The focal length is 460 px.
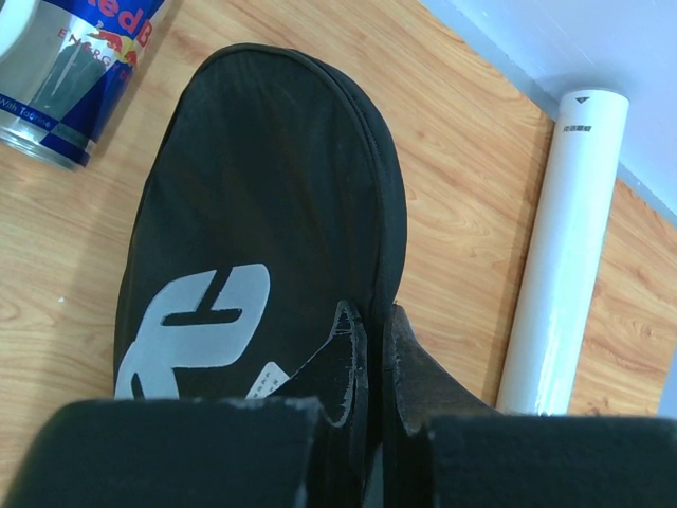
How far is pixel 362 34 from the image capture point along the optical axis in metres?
0.352

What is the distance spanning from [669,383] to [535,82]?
0.555 m

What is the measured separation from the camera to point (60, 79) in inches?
8.90

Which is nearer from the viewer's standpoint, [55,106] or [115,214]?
[55,106]

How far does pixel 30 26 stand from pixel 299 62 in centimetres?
13.9

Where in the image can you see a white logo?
[198, 328]

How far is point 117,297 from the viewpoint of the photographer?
0.292 m

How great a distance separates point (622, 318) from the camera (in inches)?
21.89

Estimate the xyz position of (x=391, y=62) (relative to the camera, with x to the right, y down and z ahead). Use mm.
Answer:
(44, -154, 366)

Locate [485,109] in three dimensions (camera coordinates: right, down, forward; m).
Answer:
(0.137, -0.135, 0.417)

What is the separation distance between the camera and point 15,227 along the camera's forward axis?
266 mm

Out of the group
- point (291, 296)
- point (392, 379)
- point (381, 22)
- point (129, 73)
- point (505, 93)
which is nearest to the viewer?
point (392, 379)

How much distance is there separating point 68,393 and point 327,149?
0.767ft

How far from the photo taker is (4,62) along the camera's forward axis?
0.217 m

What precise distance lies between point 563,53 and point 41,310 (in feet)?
1.513

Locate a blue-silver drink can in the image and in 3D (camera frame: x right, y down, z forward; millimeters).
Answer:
(66, 78), at (-128, -83, 227)

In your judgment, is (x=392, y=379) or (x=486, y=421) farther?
(x=392, y=379)

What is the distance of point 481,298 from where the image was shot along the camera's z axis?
43.6cm

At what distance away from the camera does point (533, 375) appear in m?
0.412
